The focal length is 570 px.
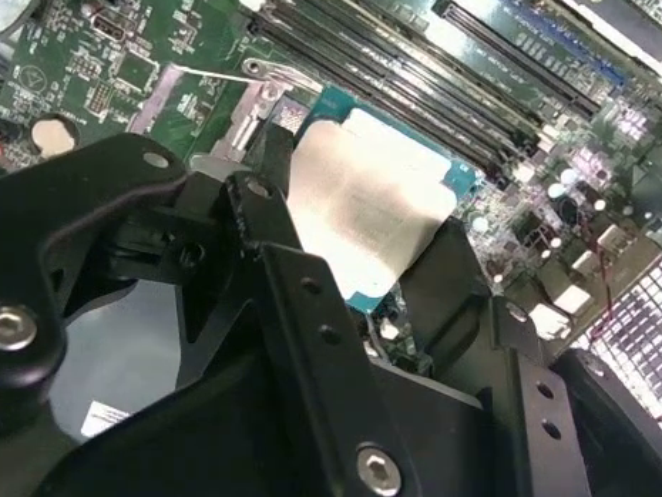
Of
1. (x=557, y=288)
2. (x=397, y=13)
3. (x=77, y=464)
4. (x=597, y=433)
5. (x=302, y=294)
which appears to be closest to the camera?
(x=77, y=464)

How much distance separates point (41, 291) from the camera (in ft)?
0.217

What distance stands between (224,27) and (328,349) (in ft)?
0.690

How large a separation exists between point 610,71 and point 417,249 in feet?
0.562

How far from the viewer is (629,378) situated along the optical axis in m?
0.262

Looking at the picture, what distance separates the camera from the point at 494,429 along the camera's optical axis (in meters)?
0.089

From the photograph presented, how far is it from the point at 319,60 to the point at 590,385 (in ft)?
0.629

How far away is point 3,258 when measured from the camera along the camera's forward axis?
67 millimetres

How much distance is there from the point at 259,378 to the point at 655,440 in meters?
0.072

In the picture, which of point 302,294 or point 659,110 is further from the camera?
point 659,110

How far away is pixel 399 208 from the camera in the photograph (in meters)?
0.143

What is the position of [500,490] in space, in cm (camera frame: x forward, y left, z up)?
(7.7, -2.3, -3.3)

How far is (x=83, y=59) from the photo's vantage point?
0.253 m

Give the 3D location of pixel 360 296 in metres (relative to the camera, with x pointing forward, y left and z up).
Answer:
(0.158, -0.008, -0.013)

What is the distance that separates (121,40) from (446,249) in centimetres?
18.9

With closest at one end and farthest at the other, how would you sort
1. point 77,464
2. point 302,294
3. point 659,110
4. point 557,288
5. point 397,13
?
point 77,464
point 302,294
point 397,13
point 659,110
point 557,288

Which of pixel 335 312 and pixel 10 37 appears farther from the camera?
pixel 10 37

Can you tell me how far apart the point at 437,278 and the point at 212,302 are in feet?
0.198

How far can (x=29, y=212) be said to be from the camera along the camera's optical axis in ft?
0.250

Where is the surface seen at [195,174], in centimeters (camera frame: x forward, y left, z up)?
(11.6, 2.8, 1.5)

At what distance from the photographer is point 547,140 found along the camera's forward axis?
0.258 meters

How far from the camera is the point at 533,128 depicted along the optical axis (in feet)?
0.870

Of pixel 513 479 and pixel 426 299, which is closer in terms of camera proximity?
pixel 513 479
